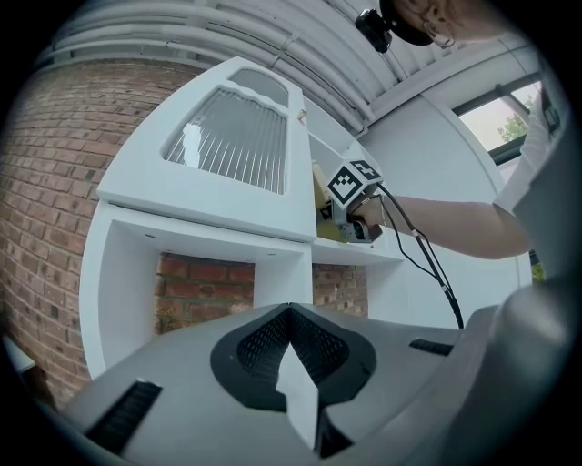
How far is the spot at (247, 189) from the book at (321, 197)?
My estimate is 18.8 cm.

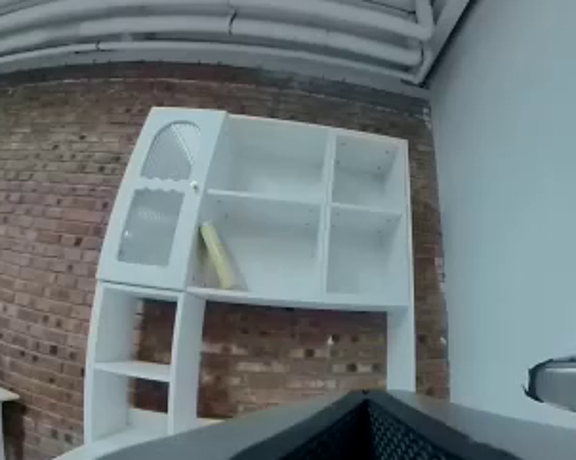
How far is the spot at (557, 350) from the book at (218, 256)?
My estimate is 105.8 cm.

